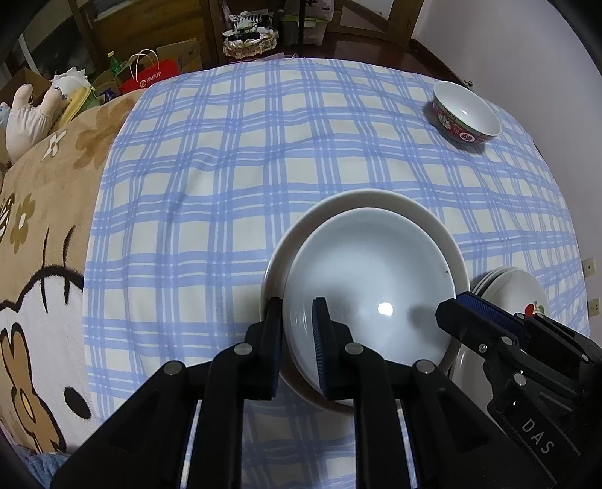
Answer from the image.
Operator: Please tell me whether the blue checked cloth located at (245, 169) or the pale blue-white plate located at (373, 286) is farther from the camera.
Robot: the blue checked cloth
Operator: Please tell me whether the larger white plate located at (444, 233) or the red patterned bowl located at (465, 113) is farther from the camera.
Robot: the red patterned bowl
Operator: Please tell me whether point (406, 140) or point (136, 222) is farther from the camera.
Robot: point (406, 140)
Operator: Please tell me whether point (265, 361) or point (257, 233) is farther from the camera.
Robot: point (257, 233)
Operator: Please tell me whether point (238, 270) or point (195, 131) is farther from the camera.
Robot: point (195, 131)
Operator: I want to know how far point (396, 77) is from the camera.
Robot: approx. 28.2 centimetres
